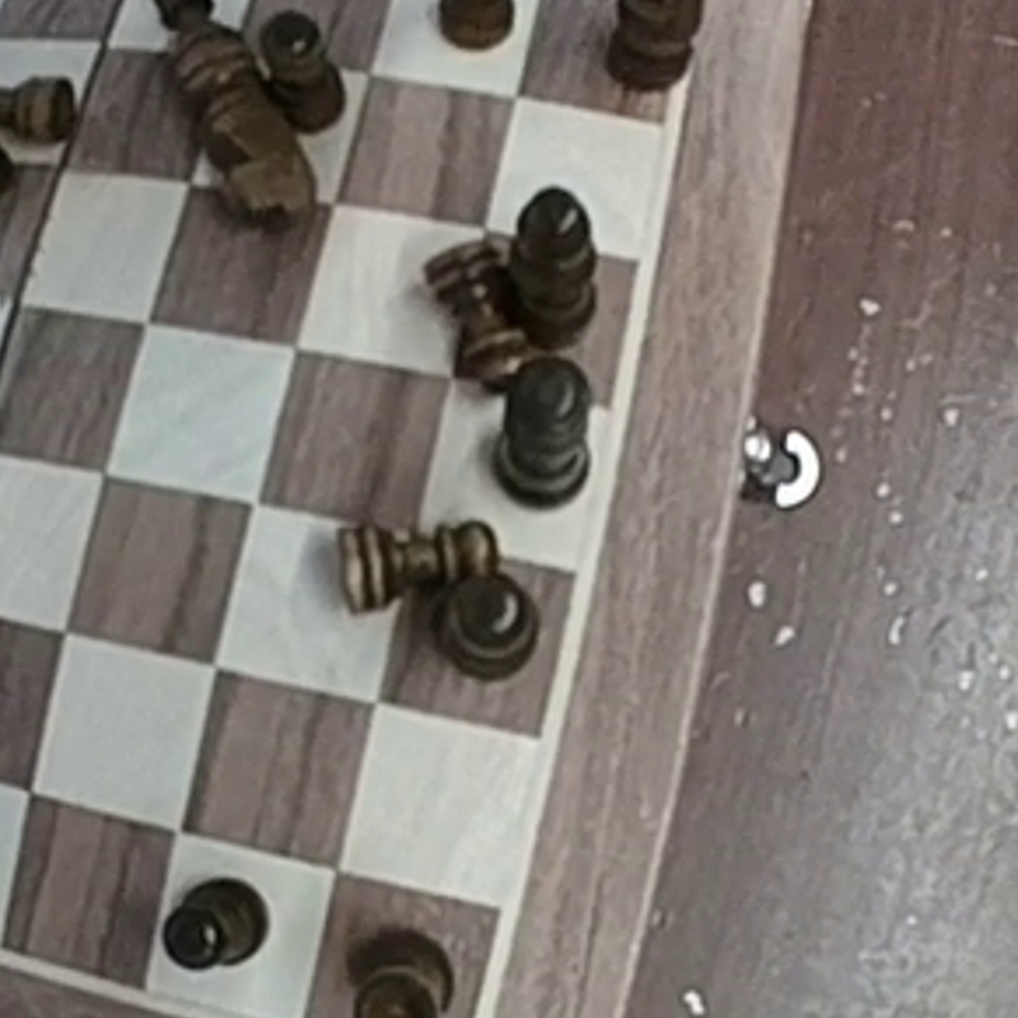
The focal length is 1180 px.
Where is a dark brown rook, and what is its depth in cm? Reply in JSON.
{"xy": [383, 561], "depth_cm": 19.7}
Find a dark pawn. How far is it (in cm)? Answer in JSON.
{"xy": [477, 8], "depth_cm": 20.5}
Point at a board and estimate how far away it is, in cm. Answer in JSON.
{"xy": [19, 666], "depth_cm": 21.5}
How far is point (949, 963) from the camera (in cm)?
22.1
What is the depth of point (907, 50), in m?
0.233
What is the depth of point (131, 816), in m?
0.211
